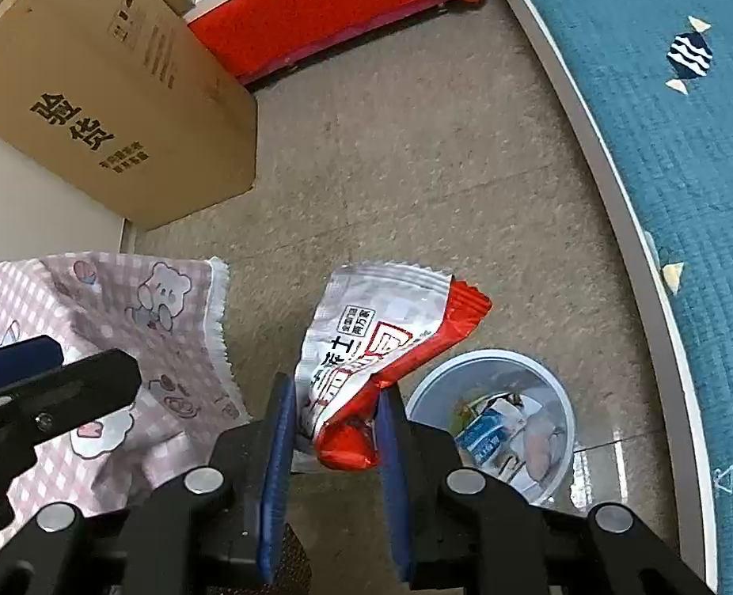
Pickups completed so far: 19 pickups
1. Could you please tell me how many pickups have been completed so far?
So far, 19 pickups have been completed.
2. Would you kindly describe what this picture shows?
A black and blue gripper holds a red and white wrapper above a floor, with a small bin of rubbish, a cardboard box, a pink checked cloth and a blue fabric surface around it.
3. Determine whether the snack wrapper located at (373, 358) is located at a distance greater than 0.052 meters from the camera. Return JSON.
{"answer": true}
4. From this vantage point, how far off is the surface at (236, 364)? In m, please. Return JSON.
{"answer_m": 1.129}
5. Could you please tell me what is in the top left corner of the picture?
It is a brown cardboard box with dark printed characters on it.
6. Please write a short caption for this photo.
Gripper holding a wrapper near a bin
